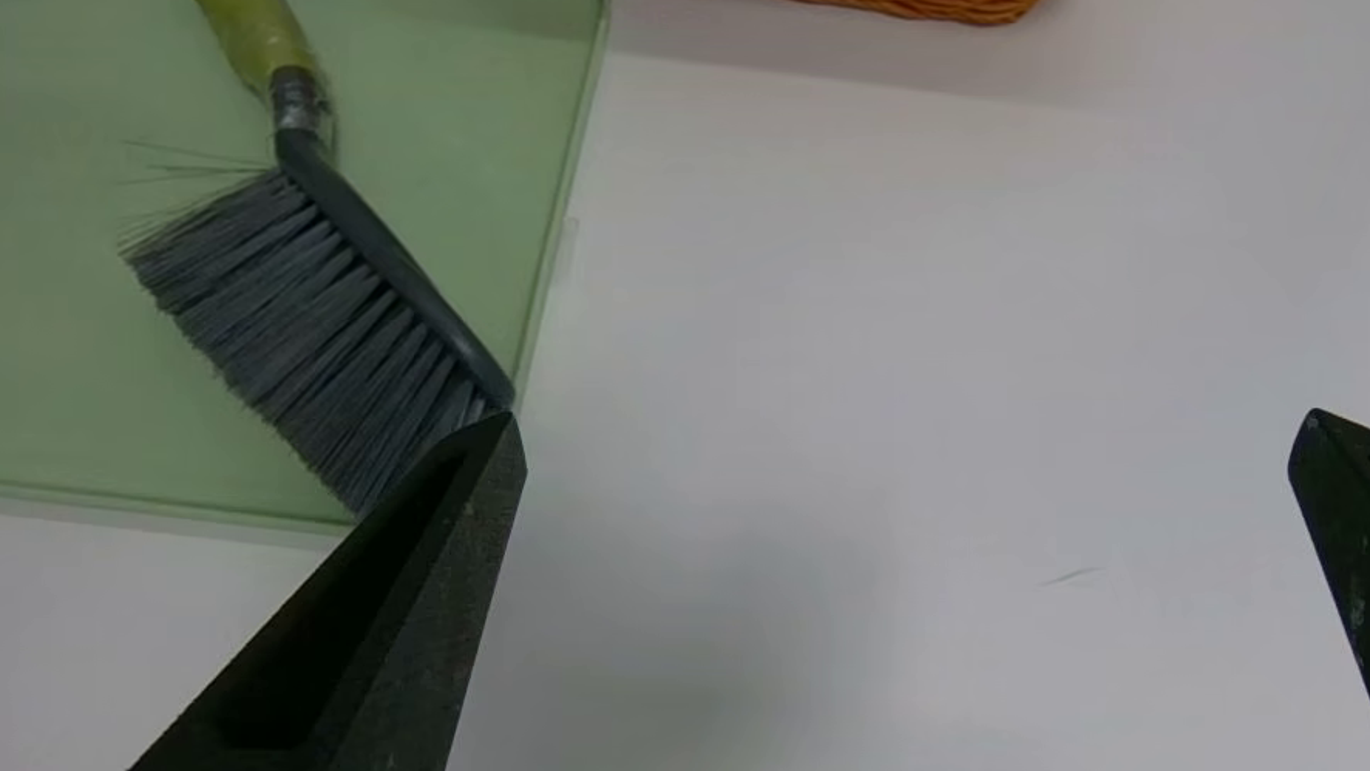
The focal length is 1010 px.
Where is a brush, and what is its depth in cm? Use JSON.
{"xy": [277, 269], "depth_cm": 32.0}
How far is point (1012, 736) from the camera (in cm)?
33.0
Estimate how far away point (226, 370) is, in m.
0.301
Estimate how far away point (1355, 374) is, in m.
0.390
